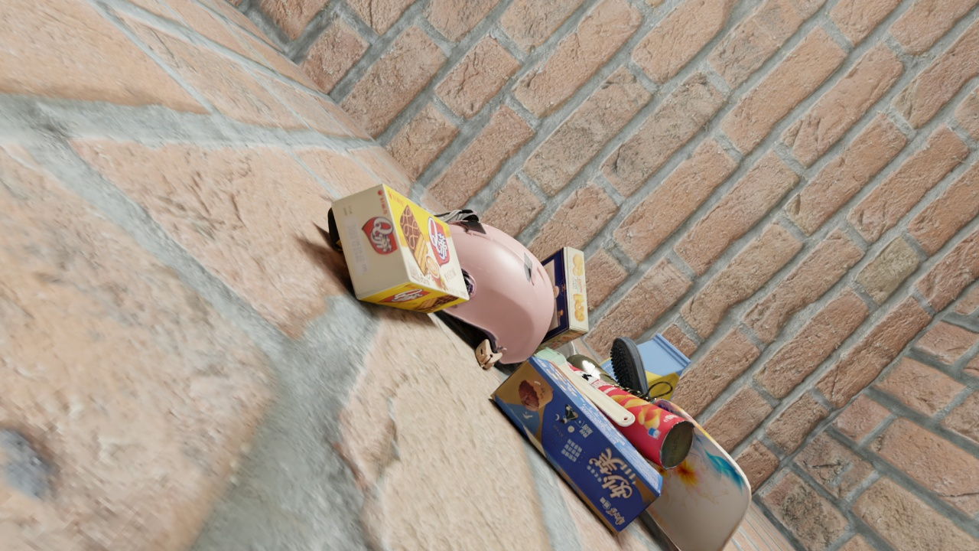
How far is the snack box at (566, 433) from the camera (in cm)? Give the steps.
Edge pixels: (514, 371), (644, 510)
Actual size parallel to the image plane ≈ 22.7 cm
Apparent size = √((644 - 514)² + (510 - 371)²) = 190 px
Focal length ≈ 700 px
Distance from the camera = focal length × actual size / apparent size = 700 × 22.7 / 190 = 83.6 cm
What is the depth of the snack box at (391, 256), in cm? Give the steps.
Edge pixels: (381, 184), (423, 312)
Actual size parallel to the image plane ≈ 15.5 cm
Apparent size = √((423 - 381)² + (312 - 184)²) = 135 px
Distance from the camera = focal length × actual size / apparent size = 700 × 15.5 / 135 = 80.4 cm
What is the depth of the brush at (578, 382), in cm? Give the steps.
Edge pixels: (541, 350), (631, 424)
Actual size parallel to the image plane ≈ 16.1 cm
Apparent size = √((631 - 541)² + (424 - 350)²) = 117 px
Distance from the camera = focal length × actual size / apparent size = 700 × 16.1 / 117 = 96.3 cm
